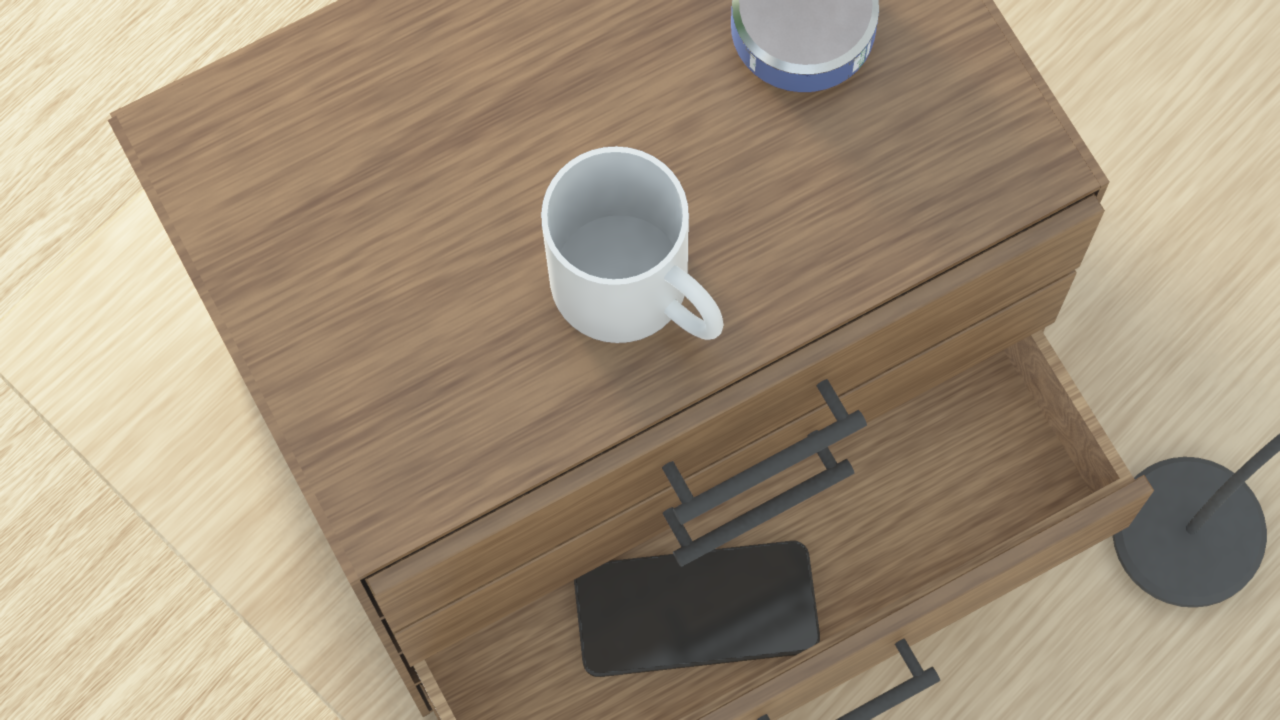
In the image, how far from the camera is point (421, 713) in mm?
1865

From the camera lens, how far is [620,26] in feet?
5.09

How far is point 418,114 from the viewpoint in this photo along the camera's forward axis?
5.038 ft

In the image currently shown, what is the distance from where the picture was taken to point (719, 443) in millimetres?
1549

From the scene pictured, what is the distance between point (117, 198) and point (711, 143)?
4.788ft

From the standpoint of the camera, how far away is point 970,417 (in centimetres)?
181.7

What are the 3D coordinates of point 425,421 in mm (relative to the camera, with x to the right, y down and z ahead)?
(-121, 35, 1480)

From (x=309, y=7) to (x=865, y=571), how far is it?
4.448 feet

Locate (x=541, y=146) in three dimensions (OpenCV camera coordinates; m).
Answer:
(-0.057, -0.124, 1.529)

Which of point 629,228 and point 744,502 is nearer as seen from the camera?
point 629,228

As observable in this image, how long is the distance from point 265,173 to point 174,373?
0.47 m

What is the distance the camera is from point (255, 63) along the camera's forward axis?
5.073 ft

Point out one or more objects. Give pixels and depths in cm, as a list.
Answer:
- mug (622, 238): 150.7 cm

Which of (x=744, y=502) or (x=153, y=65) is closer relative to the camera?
(x=744, y=502)

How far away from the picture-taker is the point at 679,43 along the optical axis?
1547 millimetres

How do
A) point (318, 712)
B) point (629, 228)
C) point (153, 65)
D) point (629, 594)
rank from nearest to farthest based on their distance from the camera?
point (629, 228)
point (629, 594)
point (318, 712)
point (153, 65)

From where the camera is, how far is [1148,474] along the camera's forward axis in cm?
190.8

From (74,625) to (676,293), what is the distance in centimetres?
142.2
